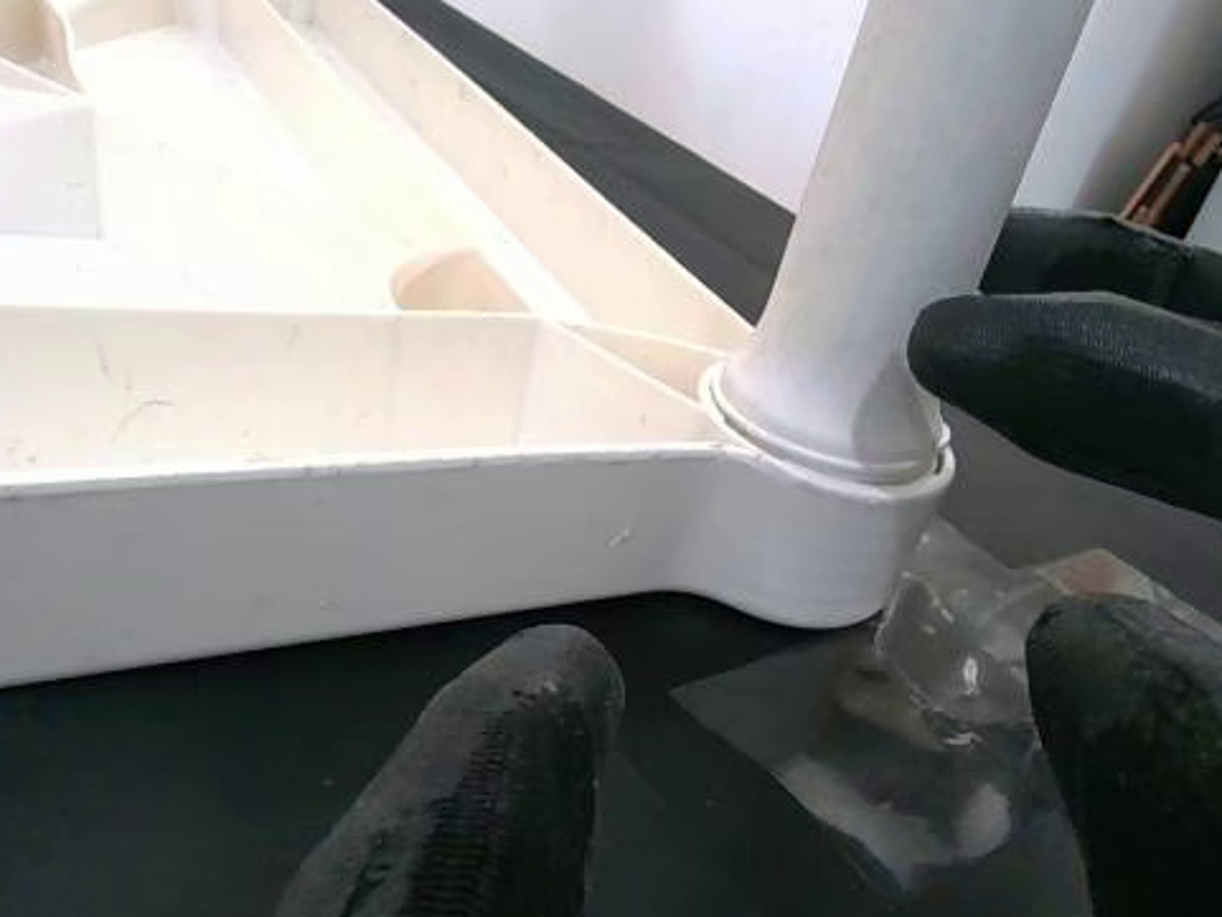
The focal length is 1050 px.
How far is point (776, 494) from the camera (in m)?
0.209
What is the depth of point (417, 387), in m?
0.210
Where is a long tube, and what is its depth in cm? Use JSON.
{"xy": [969, 29], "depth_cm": 16.8}
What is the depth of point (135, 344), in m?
0.177
